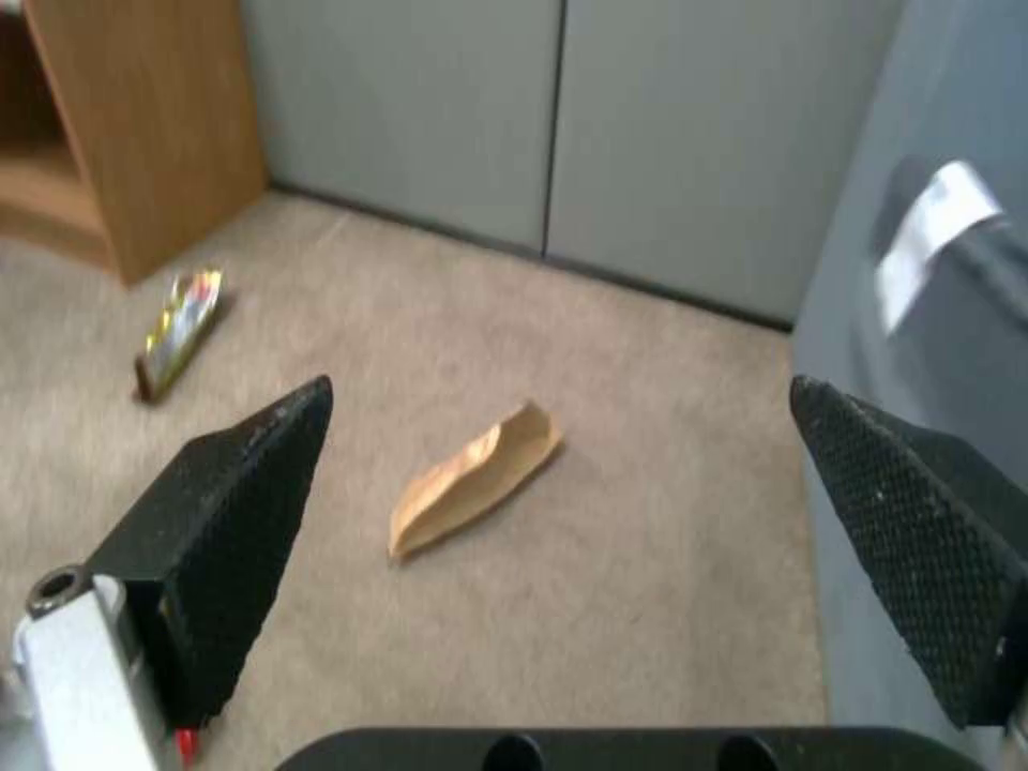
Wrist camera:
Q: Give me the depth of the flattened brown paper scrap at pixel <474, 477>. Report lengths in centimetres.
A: 53.6 centimetres.
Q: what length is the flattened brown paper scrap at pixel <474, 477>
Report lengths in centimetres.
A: 22.3 centimetres.
